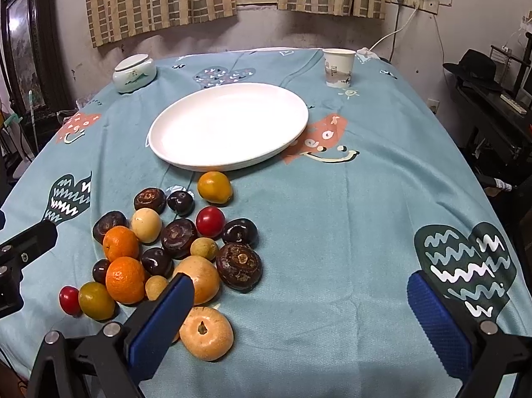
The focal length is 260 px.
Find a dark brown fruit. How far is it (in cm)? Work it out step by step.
Position in the image: (238, 264)
Edges: (220, 249), (256, 283)
Size in the image = √((256 − 220)² + (283 − 249)²) = 50 px
Real size ≈ 4.4 cm
Distance from the camera = focal length × real size ÷ size in the image = 260 × 4.4 ÷ 50 = 22.9 cm
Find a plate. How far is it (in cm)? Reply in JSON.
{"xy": [225, 127], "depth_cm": 39.8}
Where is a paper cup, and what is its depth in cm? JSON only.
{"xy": [338, 61], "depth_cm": 47.0}
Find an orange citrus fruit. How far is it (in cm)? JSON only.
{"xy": [125, 277], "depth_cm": 18.4}
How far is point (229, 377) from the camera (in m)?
0.16
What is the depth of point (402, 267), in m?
0.23
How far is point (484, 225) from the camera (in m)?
0.24
